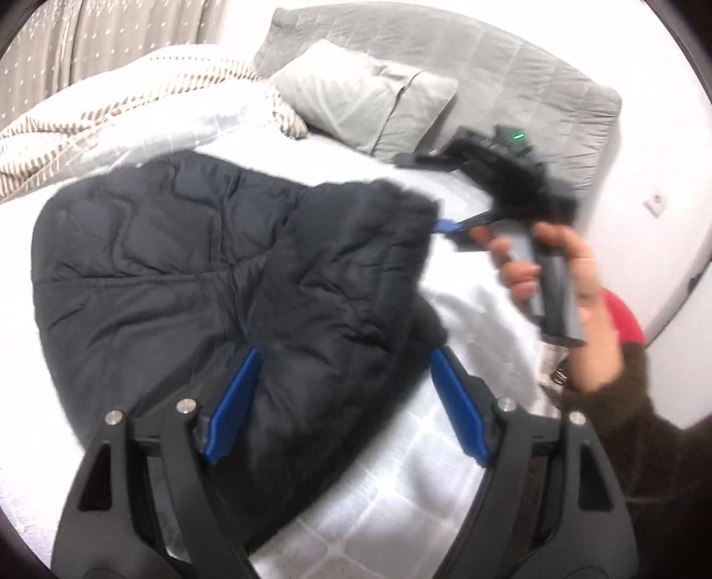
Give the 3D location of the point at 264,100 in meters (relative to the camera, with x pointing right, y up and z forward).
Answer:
(-0.235, 0.539, 0.646)

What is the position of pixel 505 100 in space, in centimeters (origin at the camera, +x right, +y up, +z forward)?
(48.3, 55.3, 57.5)

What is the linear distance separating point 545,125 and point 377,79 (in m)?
0.54

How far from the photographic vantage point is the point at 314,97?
734 mm

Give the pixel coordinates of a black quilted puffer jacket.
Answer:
[187, 272]

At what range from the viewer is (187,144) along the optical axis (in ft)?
1.75

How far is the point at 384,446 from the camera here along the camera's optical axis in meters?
0.23

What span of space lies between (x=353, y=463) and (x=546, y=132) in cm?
92.0

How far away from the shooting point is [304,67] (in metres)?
0.73

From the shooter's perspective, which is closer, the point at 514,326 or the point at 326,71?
the point at 514,326

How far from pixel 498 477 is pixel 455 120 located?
0.91 meters

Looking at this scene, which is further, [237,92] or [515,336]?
[237,92]

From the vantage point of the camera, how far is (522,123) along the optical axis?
1.908 ft

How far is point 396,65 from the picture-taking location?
0.65 metres

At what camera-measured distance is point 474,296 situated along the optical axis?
1.395 feet

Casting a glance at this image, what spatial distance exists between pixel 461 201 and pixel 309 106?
576 mm

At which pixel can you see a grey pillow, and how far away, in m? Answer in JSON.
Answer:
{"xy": [364, 98], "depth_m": 0.688}

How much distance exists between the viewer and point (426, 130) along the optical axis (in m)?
0.70

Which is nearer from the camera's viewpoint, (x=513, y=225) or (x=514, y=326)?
(x=513, y=225)
